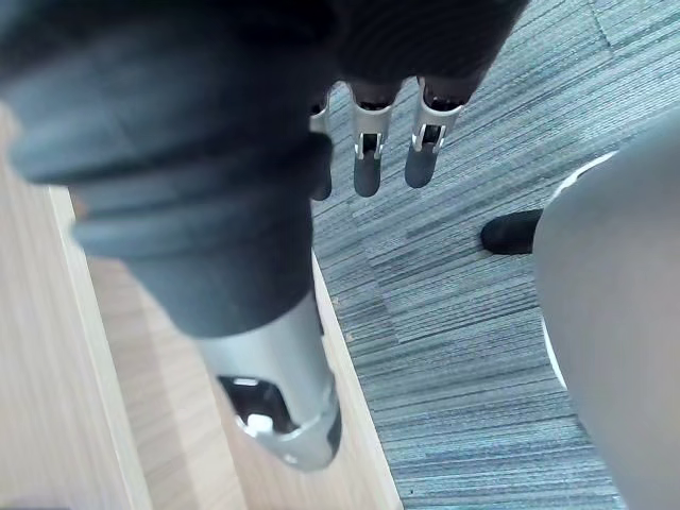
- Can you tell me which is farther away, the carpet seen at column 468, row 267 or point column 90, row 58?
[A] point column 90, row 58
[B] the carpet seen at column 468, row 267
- B
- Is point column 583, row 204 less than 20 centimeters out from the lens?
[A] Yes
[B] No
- A
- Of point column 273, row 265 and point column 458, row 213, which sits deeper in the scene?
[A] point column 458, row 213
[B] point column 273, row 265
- A
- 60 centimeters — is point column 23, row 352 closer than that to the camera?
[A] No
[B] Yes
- B
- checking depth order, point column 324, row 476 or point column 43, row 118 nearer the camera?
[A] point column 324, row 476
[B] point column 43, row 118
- B
